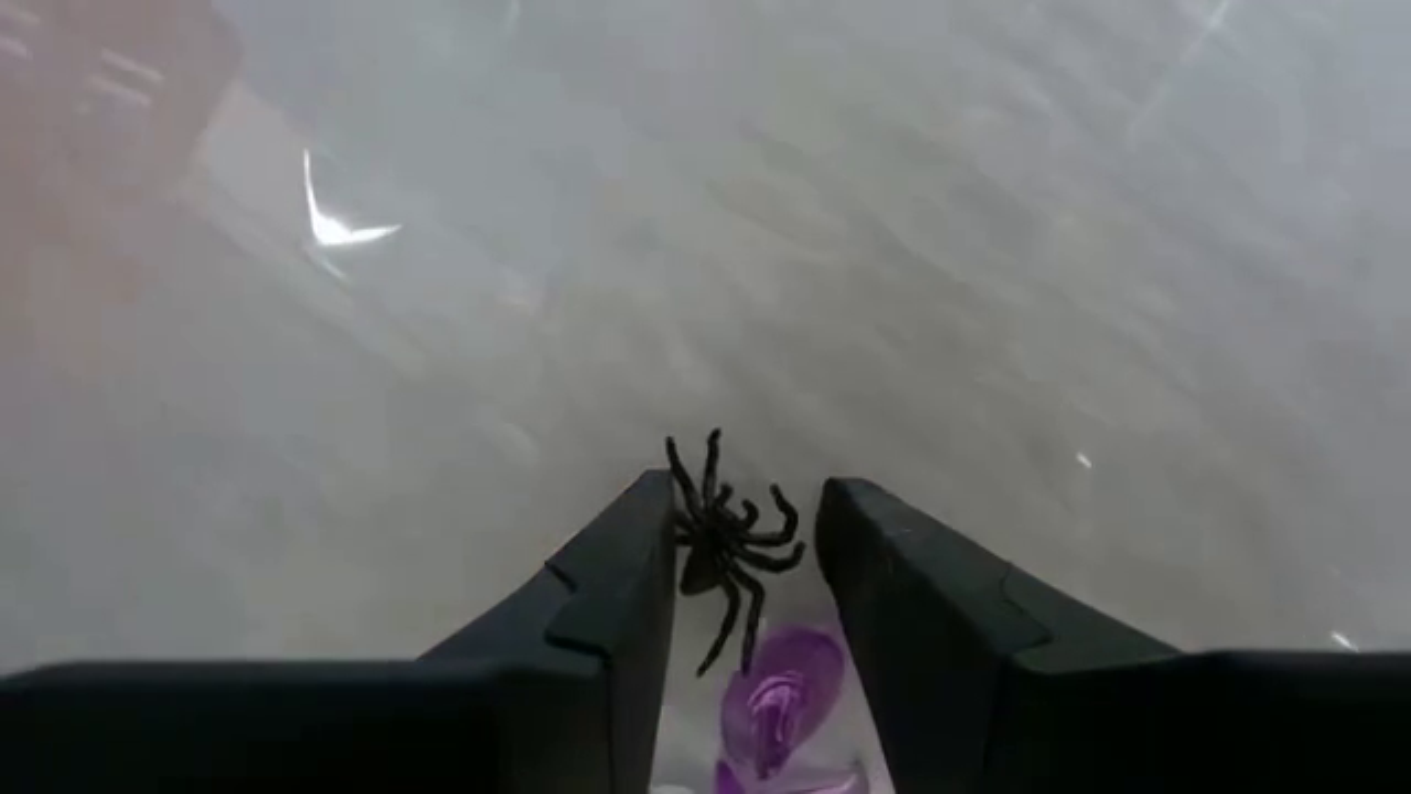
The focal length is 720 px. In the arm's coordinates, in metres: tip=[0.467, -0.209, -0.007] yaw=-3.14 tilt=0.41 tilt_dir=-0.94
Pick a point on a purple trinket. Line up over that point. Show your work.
Purple trinket: at (768, 676)
Where the gripper would land: (768, 515)
Error right in the image ≈ 0.002 m
Error up in the image ≈ -0.020 m
Image right, in the arm's axes = (cos(yaw), sin(yaw)) = (cos(-3.14), sin(-3.14)) = (-1.000, -0.002)
Image up, in the arm's axes = (-sin(yaw), cos(yaw)) = (0.002, -1.000)
Move = error right × image right + error up × image up = 0.002 × (-1.000, -0.002) + (-0.020) × (0.002, -1.000) = (-0.002, 0.020) m
New position = tip + move = (0.467, -0.209) + (-0.002, 0.020) = (0.465, -0.189) m
Length of the move = √((-0.002)² + 0.020²) = 0.02010 m
Lined up before the move (within 0.02 m)? 0.02010 ≥ 0.02, so no
